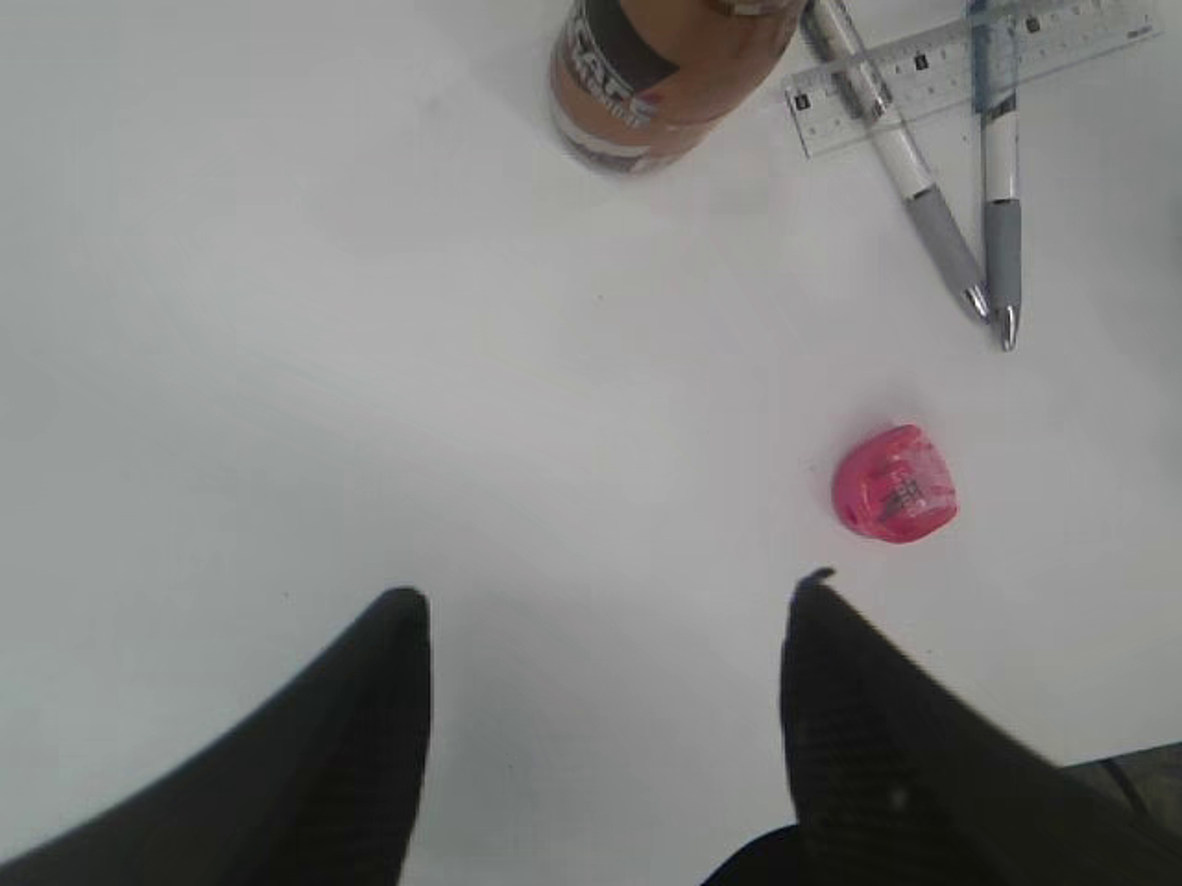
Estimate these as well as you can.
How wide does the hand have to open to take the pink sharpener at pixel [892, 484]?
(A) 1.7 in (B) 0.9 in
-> (A) 1.7 in
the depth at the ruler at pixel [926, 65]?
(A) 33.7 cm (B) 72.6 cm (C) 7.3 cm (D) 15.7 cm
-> (A) 33.7 cm
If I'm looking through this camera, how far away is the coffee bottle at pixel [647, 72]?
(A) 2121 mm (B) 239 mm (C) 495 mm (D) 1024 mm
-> (B) 239 mm
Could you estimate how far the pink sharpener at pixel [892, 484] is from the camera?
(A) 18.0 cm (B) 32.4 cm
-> (B) 32.4 cm
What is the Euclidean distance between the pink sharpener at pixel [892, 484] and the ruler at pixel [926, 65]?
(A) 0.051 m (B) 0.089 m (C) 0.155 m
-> (C) 0.155 m
